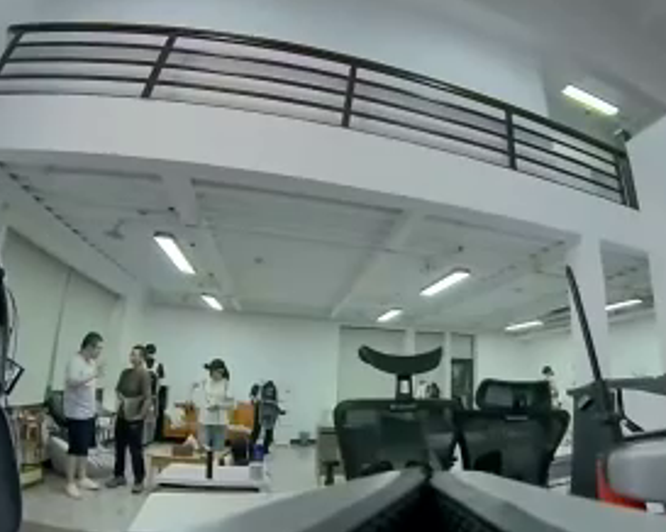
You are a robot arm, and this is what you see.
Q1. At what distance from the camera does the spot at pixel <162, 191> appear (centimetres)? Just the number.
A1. 332.1

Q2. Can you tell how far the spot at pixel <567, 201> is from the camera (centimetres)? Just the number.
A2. 279.0

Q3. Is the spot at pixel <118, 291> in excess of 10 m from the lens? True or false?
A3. False

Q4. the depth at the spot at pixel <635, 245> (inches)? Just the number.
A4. 111.1

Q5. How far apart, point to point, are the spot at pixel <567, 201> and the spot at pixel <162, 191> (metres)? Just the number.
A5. 3.595

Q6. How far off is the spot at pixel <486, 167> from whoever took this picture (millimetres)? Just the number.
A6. 2732

